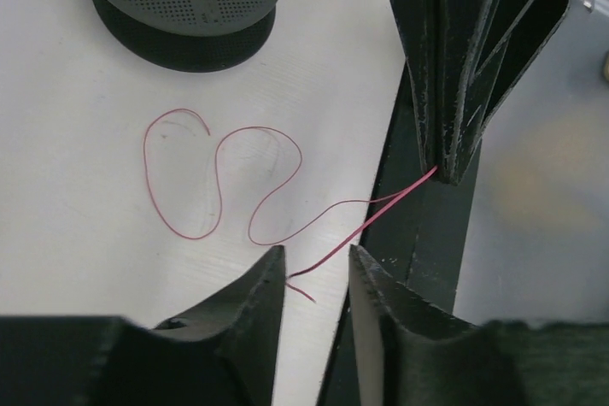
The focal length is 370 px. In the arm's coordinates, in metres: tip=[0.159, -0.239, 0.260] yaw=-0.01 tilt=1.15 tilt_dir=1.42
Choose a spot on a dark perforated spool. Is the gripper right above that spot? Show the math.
Dark perforated spool: pixel (196, 46)
Where the gripper would land: (250, 284)
Offset right in the image: about -0.071 m
Offset up in the image: about 0.242 m
Image right, in the arm's axes = (cos(yaw), sin(yaw)) = (cos(-0.01), sin(-0.01)) = (1.000, -0.010)
Image up, in the arm's axes = (-sin(yaw), cos(yaw)) = (0.010, 1.000)
Move = offset right * image right + offset up * image up = -0.071 * (1.000, -0.010) + 0.242 * (0.010, 1.000) = (-0.069, 0.243) m
Goal = tip + move = (0.159, -0.239) + (-0.069, 0.243) = (0.090, 0.004) m
Distance to move = sqrt((-0.069)^2 + 0.243^2) = 0.253 m
Lined up (within 0.02 m)? 0.253 >= 0.02, so no
